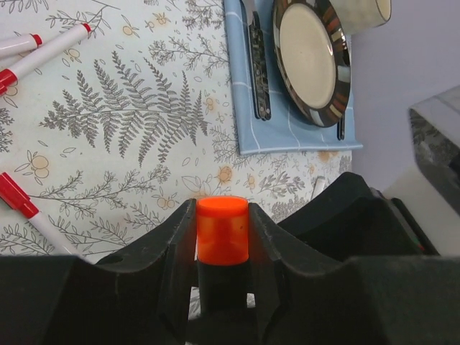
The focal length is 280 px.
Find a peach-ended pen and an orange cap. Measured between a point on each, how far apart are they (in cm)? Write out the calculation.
Peach-ended pen: pixel (66, 39), depth ≈ 21.1 cm
Orange cap: pixel (223, 218), depth ≈ 12.6 cm
Difference across the image ≈ 17.1 cm
Depth difference = 21.1 − 12.6 = 8.5 cm
Total distance = √(difference across the image² + depth difference²) = √(17.1² + 8.5²) = 19.1 cm
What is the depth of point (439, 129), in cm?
10.7
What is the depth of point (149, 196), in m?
0.26
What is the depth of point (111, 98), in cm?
24.0
